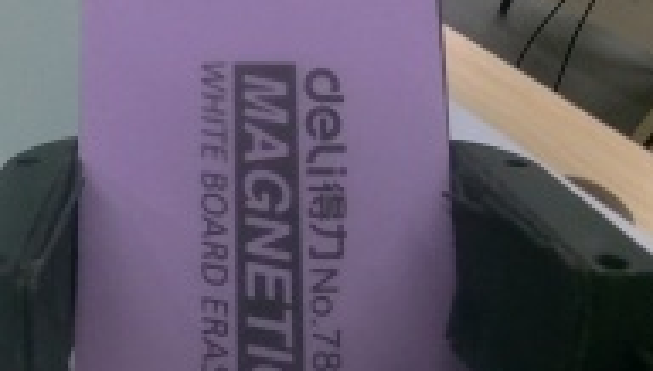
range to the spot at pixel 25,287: 6.3 cm
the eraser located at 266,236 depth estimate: 8.4 cm
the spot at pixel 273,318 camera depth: 8.3 cm
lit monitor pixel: no lit monitor visible
